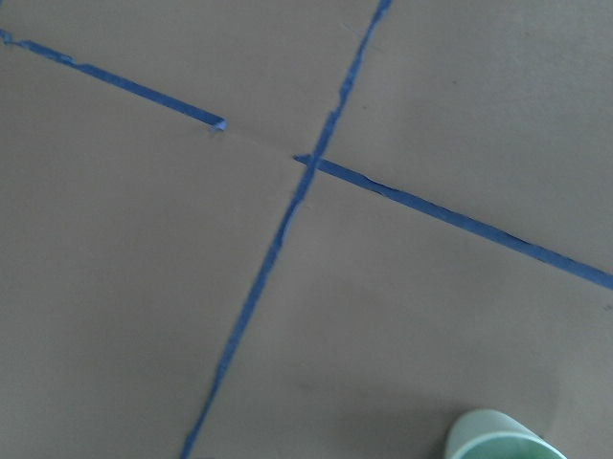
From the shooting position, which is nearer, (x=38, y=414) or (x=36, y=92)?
(x=38, y=414)

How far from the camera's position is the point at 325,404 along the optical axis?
352 mm

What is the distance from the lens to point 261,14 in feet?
1.315

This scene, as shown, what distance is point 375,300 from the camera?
0.351m

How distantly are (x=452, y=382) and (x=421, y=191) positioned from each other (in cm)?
14.7

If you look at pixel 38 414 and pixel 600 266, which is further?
pixel 38 414

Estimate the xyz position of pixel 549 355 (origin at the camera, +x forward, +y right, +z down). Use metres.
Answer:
(0.320, 0.175, 0.092)

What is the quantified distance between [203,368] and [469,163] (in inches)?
10.88

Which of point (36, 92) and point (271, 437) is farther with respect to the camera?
point (36, 92)

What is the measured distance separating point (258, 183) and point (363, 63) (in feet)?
0.443

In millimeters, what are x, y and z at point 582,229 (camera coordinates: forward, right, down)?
(323, 201, 1)

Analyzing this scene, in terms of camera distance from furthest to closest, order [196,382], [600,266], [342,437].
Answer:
[196,382] → [342,437] → [600,266]

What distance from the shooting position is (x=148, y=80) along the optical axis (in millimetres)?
420

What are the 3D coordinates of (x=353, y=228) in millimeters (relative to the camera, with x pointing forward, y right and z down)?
(361, 38, 0)

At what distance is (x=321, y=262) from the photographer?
0.364m

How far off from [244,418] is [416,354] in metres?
0.150

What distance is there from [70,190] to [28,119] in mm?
94

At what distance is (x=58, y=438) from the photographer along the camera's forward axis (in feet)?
1.325

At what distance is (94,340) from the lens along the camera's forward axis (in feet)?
1.330

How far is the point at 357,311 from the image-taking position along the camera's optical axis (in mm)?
354

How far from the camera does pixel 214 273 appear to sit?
0.385 m

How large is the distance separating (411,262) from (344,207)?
0.229ft

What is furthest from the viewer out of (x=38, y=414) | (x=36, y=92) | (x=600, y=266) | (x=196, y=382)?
(x=36, y=92)
